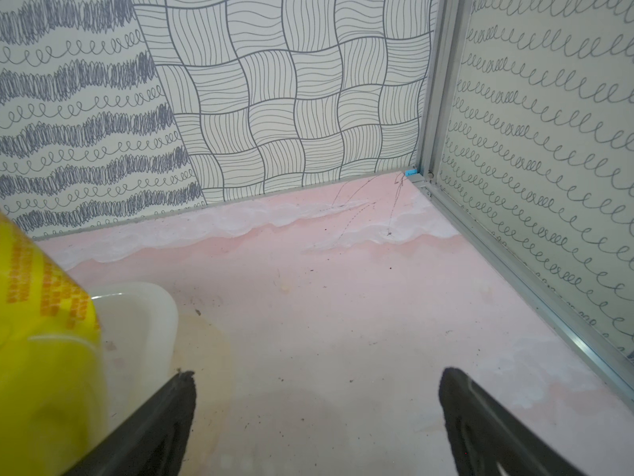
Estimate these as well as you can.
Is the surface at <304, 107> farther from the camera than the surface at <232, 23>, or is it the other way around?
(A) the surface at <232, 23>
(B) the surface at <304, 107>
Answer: B
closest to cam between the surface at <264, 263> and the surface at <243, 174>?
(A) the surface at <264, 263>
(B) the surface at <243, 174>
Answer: A
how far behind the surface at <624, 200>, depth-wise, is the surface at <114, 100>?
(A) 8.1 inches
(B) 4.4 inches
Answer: B
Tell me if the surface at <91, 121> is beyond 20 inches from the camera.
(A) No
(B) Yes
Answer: A
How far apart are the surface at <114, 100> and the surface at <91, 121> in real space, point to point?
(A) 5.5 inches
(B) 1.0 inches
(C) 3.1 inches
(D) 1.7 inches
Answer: D
